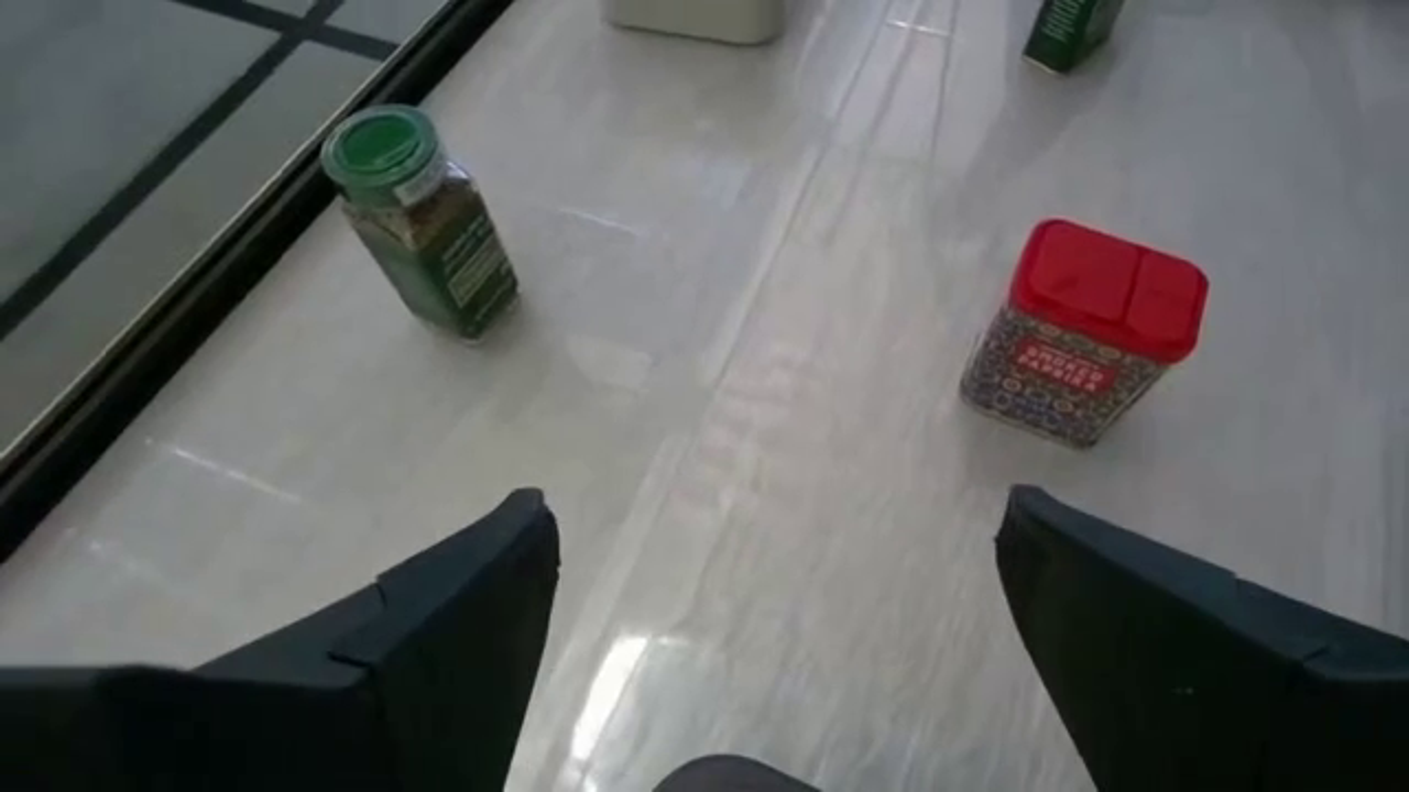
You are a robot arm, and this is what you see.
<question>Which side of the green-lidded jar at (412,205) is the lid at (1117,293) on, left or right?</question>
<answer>Right</answer>
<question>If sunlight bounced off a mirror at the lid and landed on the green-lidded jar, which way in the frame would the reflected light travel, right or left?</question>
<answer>Left</answer>
